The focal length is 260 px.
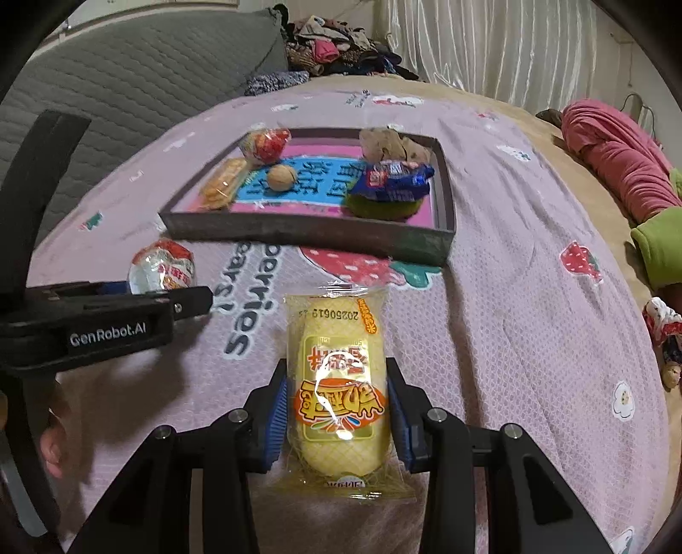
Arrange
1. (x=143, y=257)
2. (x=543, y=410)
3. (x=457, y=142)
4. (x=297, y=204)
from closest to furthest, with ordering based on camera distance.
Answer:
(x=543, y=410) < (x=143, y=257) < (x=297, y=204) < (x=457, y=142)

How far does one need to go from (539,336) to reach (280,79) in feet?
4.362

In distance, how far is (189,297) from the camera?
0.136 metres

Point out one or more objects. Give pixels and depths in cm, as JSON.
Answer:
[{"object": "yellow cake packet", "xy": [337, 379], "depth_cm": 9.6}]

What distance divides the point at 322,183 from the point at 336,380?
0.251 m

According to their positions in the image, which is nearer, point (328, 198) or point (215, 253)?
point (215, 253)

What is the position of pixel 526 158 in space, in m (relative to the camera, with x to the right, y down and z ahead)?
(0.357, -0.265, 0.349)

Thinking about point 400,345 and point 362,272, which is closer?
point 400,345

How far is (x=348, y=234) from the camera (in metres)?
0.207

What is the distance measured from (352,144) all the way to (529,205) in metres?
0.268

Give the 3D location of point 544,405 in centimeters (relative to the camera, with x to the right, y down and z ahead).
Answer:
(12.9, 6.8, 11.6)

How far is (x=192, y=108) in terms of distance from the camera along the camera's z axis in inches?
26.04

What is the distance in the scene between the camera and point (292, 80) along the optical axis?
0.932 m

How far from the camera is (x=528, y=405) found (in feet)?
0.391

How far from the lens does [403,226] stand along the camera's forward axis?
0.623 ft

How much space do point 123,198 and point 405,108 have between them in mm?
625

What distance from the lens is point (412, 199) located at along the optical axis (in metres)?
0.209

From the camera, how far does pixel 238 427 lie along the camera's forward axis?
0.069 metres
